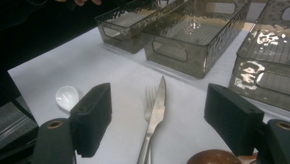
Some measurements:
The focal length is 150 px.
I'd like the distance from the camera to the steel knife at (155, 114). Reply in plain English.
9.3 in, roughly.

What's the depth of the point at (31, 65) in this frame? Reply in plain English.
About 17.7 in from the camera.

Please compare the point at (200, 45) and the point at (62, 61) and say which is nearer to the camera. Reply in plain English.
That would be the point at (200, 45).

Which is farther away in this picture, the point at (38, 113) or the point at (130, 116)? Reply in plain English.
The point at (38, 113) is further.

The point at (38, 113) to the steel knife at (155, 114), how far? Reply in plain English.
Somewhere around 9.6 in.

